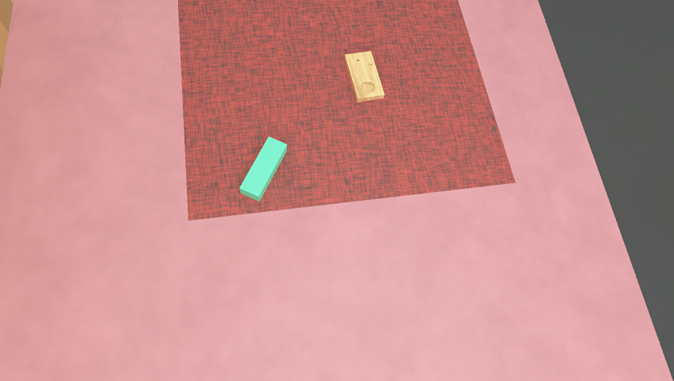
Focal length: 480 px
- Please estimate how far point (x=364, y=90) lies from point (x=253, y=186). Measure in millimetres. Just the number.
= 240
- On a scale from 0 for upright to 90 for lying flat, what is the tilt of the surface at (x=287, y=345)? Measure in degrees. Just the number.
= 90
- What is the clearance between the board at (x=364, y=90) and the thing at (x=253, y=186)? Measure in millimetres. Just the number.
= 139
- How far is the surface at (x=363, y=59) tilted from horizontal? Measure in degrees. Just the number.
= 0
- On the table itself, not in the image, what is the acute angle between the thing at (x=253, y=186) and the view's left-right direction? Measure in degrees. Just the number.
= 67
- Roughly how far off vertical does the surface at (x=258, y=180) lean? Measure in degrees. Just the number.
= 90
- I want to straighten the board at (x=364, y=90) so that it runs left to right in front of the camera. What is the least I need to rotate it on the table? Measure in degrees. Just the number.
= 77
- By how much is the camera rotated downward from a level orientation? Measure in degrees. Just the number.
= 67
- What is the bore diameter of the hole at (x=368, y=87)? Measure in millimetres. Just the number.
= 22
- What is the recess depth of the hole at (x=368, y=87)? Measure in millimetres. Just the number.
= 6
